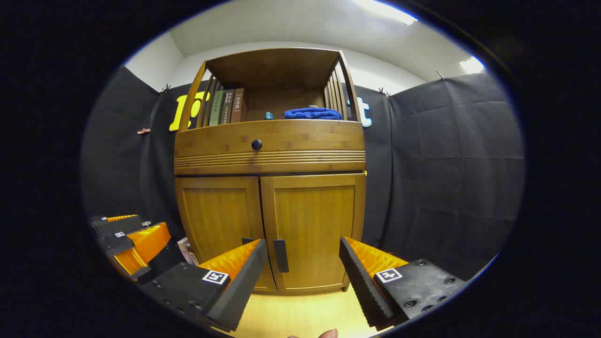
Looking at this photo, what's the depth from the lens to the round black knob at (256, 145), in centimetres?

33.4 cm

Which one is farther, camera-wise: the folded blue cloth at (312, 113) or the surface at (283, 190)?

the folded blue cloth at (312, 113)

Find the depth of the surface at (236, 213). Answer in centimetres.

34.9 cm

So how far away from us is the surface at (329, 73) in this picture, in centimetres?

58.6 cm

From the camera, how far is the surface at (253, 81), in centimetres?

62.3 cm

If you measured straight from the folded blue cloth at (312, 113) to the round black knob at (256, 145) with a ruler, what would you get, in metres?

0.234 m

